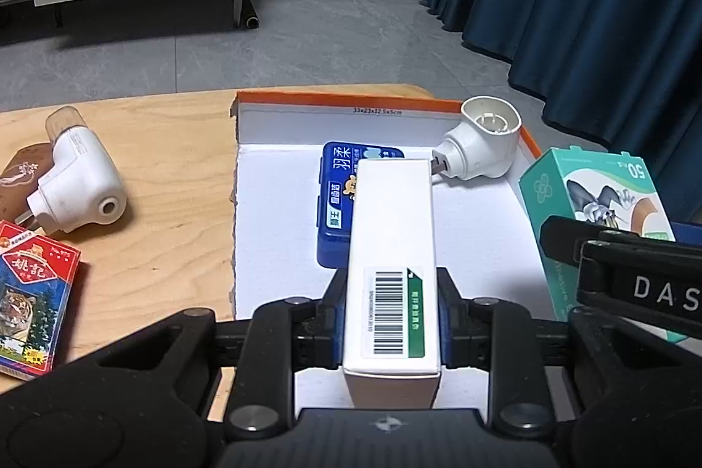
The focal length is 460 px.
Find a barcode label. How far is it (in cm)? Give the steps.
Location: (394, 292)
Edges: (367, 313), (422, 313)
Apparent size = 422 - 367 = 55 px
True size ≈ 1.4 cm
Depth = focal length × true size / apparent size = 460 × 1.4 / 55 = 11.7 cm
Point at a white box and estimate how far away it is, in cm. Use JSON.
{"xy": [391, 359], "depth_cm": 10.5}
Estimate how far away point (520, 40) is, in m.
1.42
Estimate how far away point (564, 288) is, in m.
0.17
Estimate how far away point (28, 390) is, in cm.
5.3
